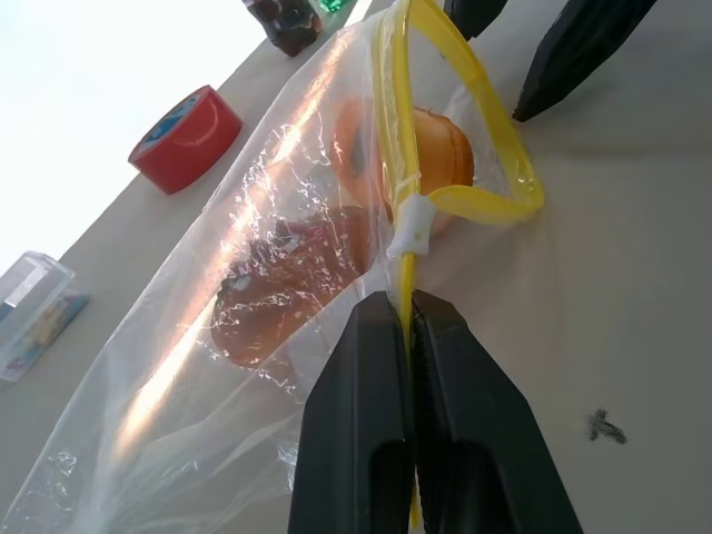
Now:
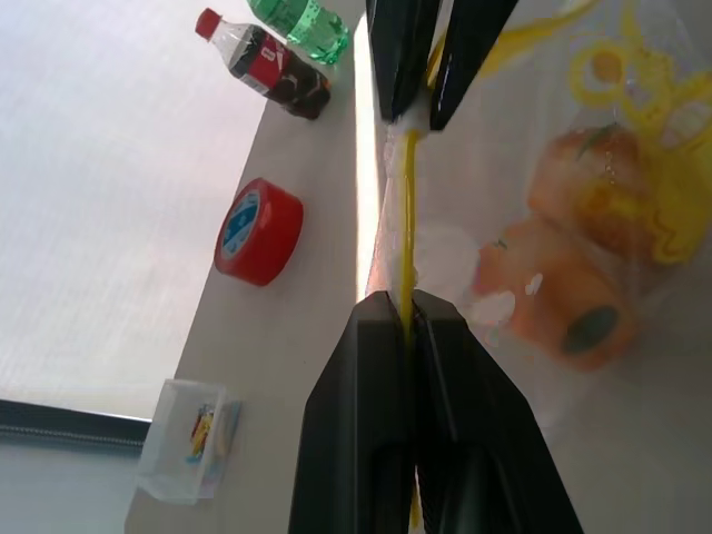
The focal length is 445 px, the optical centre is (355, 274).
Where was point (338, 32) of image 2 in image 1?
out of view
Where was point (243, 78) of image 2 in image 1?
out of view
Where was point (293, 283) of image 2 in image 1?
[196, 195]
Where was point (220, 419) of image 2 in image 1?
[58, 308]
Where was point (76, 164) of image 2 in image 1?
[44, 22]
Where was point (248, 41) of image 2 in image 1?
out of view
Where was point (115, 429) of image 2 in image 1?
out of view
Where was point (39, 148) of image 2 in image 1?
out of view
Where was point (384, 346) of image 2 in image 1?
on the gripper
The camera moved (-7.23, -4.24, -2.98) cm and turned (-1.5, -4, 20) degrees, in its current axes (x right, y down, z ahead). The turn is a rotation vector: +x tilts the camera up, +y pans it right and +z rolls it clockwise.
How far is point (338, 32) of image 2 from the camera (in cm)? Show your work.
Same point in image 1: out of view, so can't triangulate
Estimated depth ≈ 55.6 cm
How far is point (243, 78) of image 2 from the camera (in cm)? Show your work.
Same point in image 1: out of view, so can't triangulate
Estimated depth ≈ 50.1 cm
